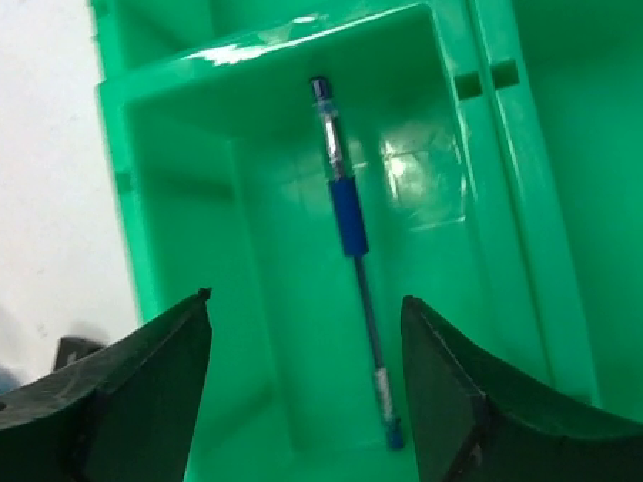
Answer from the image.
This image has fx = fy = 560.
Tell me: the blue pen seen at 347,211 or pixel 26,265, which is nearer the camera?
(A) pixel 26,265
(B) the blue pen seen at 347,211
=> B
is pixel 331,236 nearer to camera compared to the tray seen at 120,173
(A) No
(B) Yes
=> A
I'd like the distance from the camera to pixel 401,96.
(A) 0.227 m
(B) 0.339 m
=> A
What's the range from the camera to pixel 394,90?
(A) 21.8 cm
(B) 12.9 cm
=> A
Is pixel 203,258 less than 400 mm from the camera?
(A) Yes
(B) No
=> A
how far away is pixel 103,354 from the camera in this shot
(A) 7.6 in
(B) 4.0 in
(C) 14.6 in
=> B
